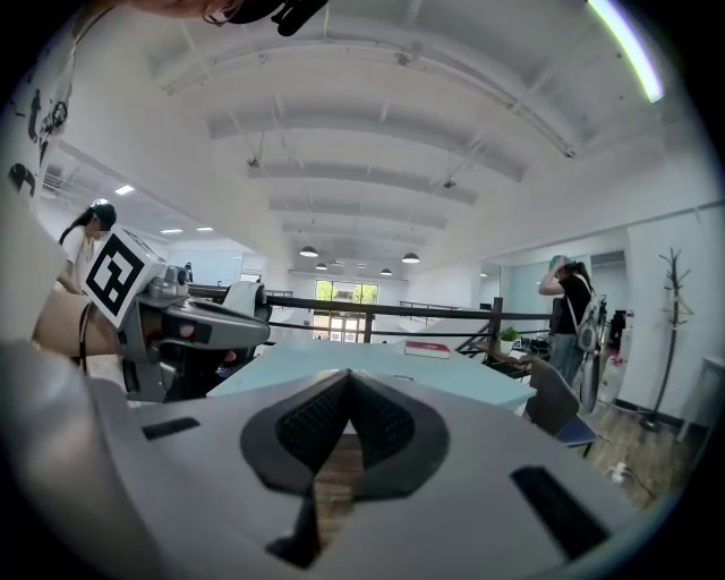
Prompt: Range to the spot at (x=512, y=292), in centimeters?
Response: 433.1 cm

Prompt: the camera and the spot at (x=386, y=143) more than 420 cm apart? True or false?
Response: False

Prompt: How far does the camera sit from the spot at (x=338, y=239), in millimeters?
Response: 6766 mm

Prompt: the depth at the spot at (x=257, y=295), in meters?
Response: 1.274 m

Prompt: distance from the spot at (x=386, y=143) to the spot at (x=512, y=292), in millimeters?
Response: 5600 mm

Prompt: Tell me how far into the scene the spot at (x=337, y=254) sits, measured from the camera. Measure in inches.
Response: 266.2 in

